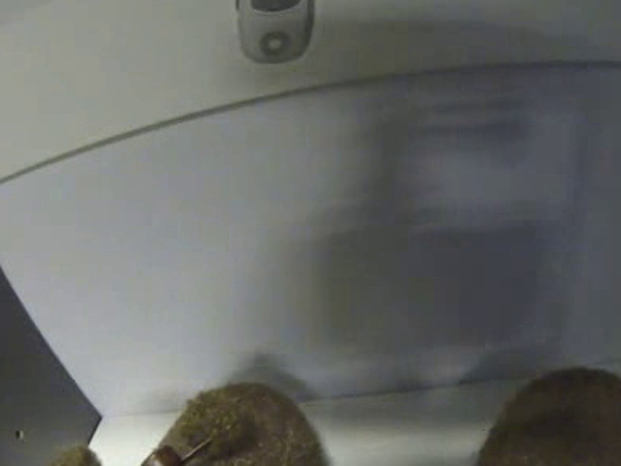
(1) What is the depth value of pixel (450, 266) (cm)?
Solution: 19.3
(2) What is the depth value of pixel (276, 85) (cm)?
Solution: 17.0
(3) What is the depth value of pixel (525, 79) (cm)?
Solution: 15.4
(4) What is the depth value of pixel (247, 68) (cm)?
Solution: 16.8
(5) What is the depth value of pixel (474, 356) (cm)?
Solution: 21.4
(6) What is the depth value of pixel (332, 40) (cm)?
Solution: 16.0
